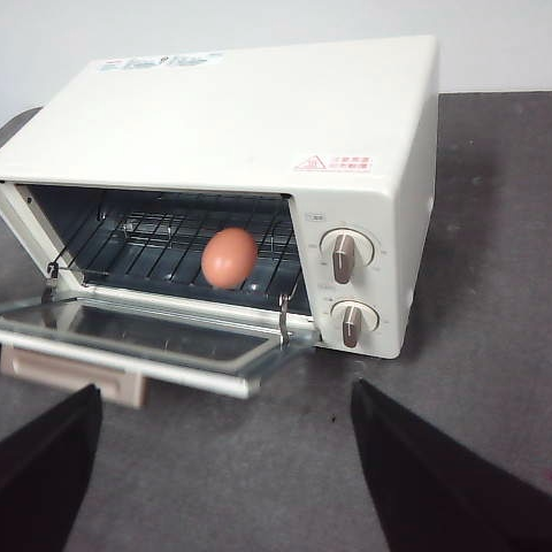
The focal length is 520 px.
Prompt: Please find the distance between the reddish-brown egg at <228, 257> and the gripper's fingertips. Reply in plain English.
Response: The separation between the fingertips and the reddish-brown egg at <228, 257> measures 11.8 inches.

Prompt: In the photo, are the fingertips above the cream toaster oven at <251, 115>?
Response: No.

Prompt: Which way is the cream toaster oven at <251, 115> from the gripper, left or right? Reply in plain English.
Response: The lateral correction needed for the cream toaster oven at <251, 115> is to the right.

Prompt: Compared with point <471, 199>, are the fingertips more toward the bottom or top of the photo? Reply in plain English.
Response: The fingertips are nearer the bottom of the photo than point <471, 199>.

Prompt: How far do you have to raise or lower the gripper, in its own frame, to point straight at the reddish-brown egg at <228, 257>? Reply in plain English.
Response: In the end effector's frame, the vertical correction needed to align with the reddish-brown egg at <228, 257> is 2.6 inches down.

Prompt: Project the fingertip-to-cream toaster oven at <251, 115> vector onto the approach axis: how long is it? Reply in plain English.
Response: Along the gripper's pointing direction, the cream toaster oven at <251, 115> lies ahead of the fingertips by 12.6 inches.

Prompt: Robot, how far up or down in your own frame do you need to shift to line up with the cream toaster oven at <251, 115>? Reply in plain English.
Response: In the gripper's frame, the cream toaster oven at <251, 115> sits relative to its pointing line, up or down, at 1.6 inches up.

